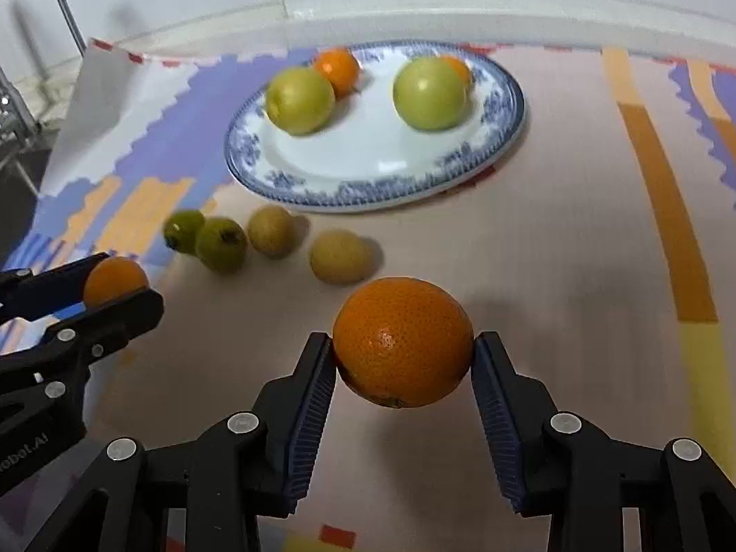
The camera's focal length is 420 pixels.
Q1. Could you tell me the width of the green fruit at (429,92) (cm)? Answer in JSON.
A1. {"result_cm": 4.8}

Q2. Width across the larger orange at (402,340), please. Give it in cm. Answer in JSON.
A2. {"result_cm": 3.8}

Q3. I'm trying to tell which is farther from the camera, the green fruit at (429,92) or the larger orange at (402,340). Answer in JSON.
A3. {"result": "green fruit"}

